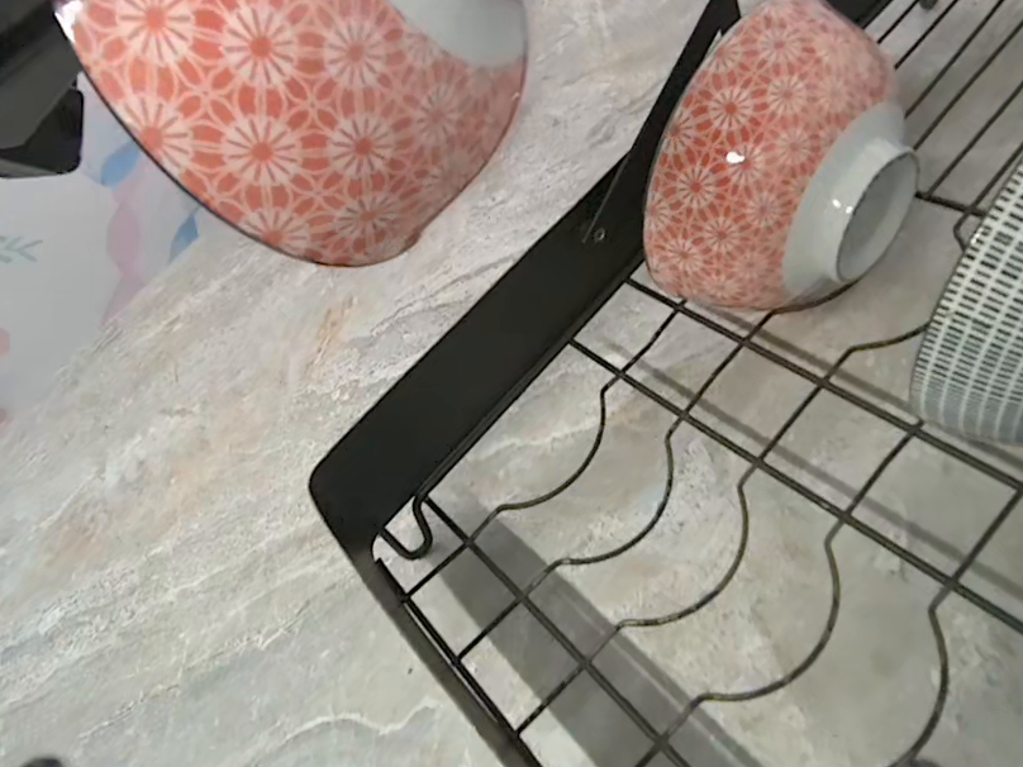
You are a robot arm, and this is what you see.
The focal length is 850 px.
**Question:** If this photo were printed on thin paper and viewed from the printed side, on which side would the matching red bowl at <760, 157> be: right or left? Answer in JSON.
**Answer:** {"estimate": "right"}

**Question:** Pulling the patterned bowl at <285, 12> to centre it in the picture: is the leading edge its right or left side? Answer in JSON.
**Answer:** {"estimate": "right"}

